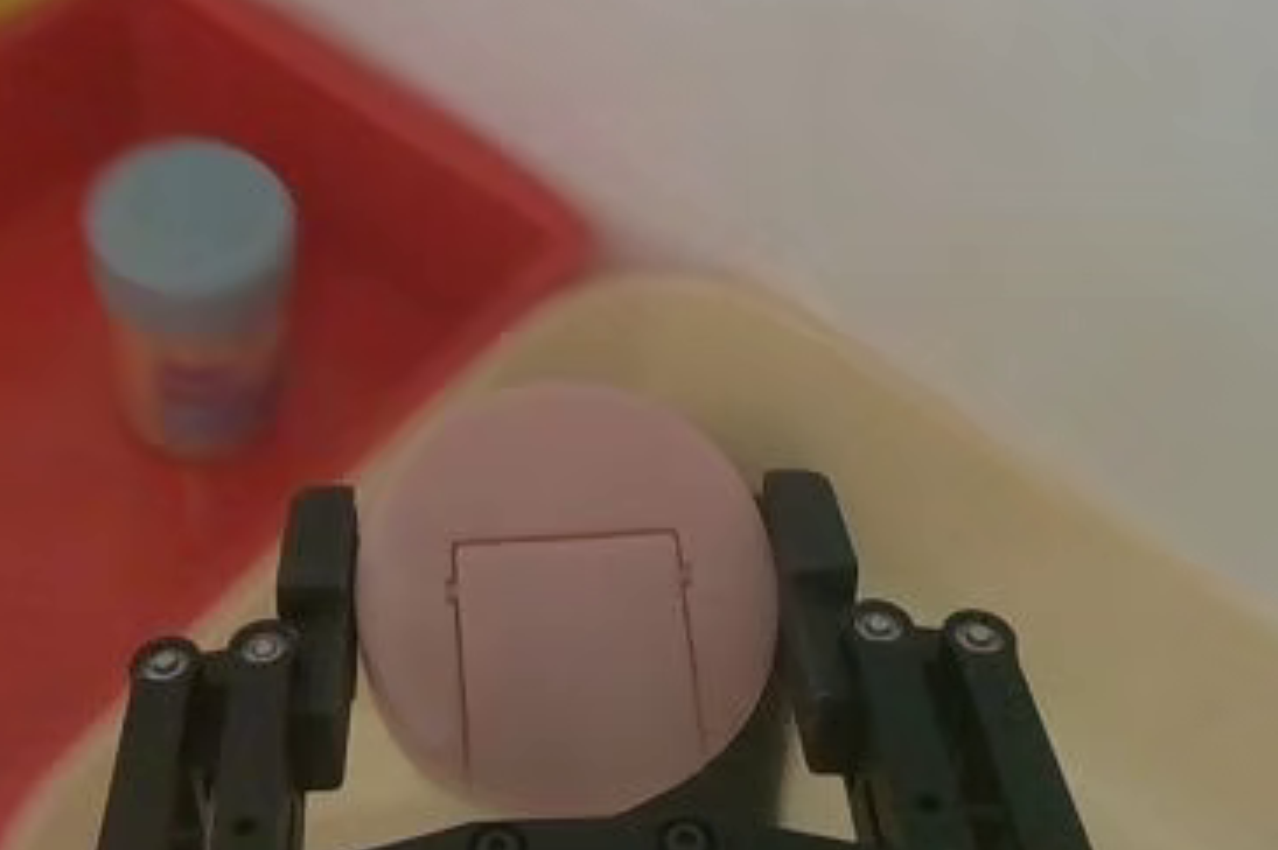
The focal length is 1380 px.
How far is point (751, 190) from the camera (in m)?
0.37
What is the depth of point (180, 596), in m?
0.36
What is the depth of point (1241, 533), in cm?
32.2
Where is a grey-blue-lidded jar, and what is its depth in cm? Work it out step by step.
Pixel: (194, 225)
Edge pixels: (103, 299), (288, 299)
Span in pixels = 288 - 103 = 185 px
True span ≈ 4.4 cm
Depth = focal length × true span / span in pixels = 1380 × 4.4 / 185 = 32.8 cm
